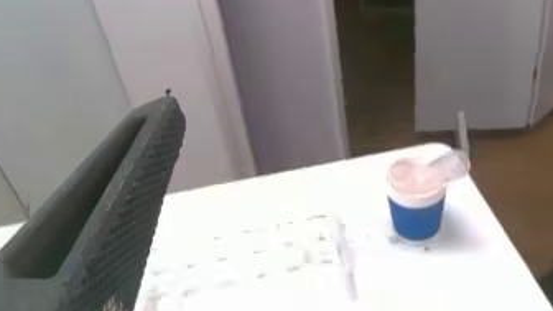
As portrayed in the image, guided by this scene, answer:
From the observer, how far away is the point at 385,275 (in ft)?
2.01

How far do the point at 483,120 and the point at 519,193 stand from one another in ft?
1.02

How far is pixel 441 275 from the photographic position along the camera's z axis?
1.957 feet

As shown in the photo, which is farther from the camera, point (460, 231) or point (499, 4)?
point (499, 4)

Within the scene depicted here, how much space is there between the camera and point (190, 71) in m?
1.26

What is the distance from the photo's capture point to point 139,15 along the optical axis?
1274 millimetres

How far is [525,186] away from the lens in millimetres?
1631

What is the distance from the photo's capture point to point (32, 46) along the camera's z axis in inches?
55.37

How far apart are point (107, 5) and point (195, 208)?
2.539 ft

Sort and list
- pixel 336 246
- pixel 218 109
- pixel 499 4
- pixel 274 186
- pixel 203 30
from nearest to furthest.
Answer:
pixel 336 246 → pixel 274 186 → pixel 203 30 → pixel 218 109 → pixel 499 4

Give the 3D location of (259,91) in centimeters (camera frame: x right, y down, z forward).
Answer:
(-4.3, -17.9, 150.2)

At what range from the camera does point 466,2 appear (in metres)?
1.55

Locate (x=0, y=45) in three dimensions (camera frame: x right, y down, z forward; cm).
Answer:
(-67.3, -27.3, 139.7)

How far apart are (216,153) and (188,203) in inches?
24.66

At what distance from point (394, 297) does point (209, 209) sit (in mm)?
287

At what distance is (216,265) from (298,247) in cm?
10.1

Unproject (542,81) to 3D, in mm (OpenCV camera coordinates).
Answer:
(895, -249, 1699)

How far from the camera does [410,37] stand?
2539mm

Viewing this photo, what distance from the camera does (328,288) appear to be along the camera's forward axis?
24.00 inches

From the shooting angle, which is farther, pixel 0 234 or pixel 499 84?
pixel 499 84

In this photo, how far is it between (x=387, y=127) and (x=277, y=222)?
140.0 cm

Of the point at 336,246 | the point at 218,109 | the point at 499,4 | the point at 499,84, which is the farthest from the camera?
the point at 499,84
